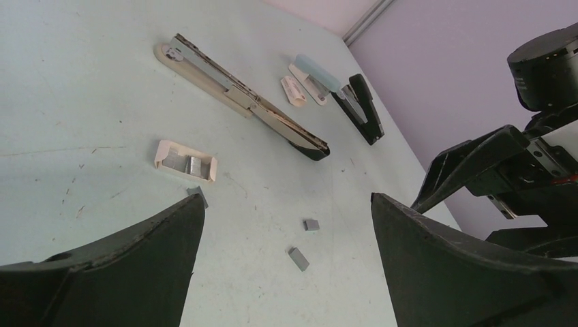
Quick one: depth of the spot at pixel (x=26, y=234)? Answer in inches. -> 8.3
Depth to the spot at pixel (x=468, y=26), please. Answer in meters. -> 0.724
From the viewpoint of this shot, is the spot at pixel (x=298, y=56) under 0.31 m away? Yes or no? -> No.
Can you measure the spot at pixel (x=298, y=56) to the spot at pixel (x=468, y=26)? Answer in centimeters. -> 47.3
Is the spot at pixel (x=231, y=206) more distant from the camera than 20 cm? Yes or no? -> Yes.
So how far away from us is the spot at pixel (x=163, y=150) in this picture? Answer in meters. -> 0.300
